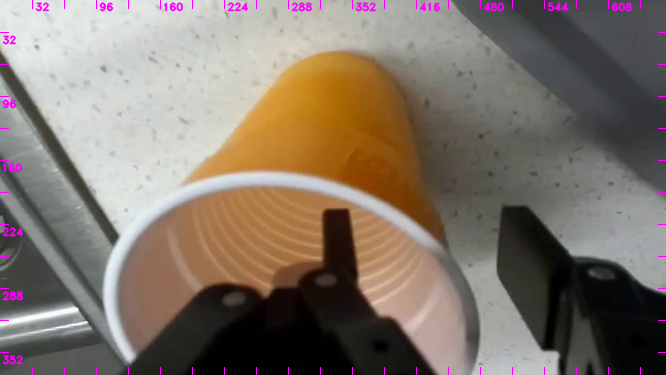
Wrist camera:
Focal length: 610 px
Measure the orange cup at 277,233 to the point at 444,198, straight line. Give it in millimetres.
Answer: The distance is about 89 millimetres.
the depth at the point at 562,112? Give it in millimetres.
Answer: Somewhere near 242 millimetres.
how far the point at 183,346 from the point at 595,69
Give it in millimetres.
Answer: ~184 millimetres
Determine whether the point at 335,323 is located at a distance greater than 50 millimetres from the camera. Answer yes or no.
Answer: Yes.
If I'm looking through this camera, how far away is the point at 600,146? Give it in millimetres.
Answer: The camera is 250 millimetres from the point at 600,146.
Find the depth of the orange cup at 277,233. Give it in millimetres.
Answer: I'd estimate 214 millimetres.
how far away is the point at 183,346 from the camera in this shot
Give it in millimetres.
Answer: About 103 millimetres from the camera.
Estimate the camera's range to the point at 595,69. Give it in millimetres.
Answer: It's 223 millimetres away.
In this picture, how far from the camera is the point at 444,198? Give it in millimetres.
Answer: About 269 millimetres from the camera.
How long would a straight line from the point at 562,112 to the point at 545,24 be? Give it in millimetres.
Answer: Best guess: 42 millimetres.
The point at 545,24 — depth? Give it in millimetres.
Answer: The point at 545,24 sits about 214 millimetres away.
